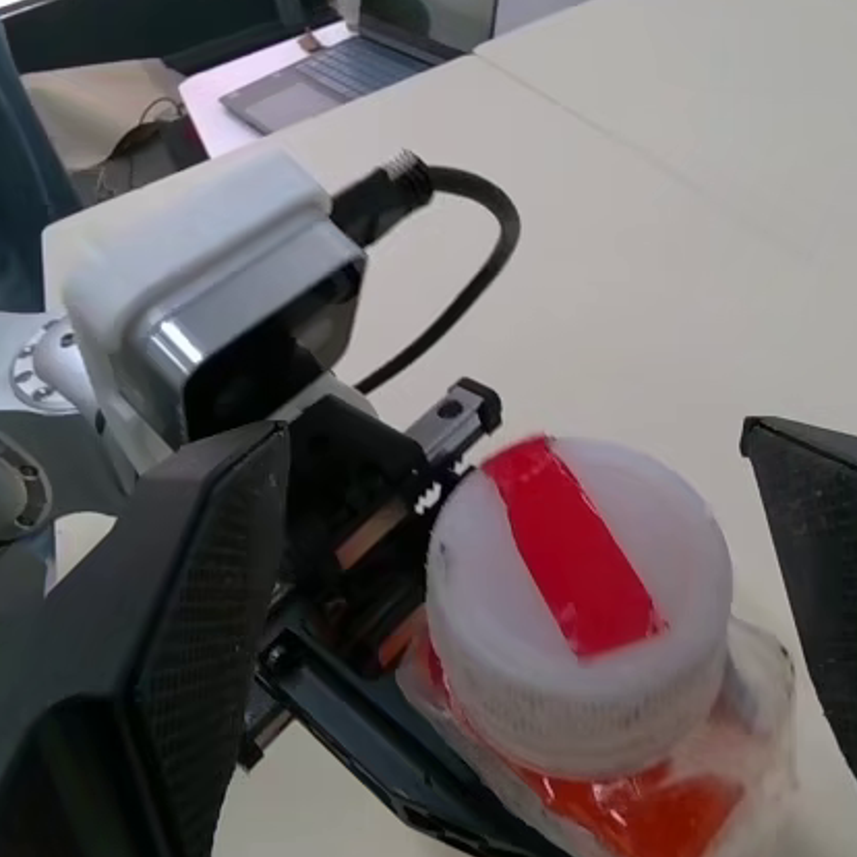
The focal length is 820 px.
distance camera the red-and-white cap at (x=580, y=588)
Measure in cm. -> Roughly 10.0 cm.
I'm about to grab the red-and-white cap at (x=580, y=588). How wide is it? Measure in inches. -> Roughly 1.5 in.
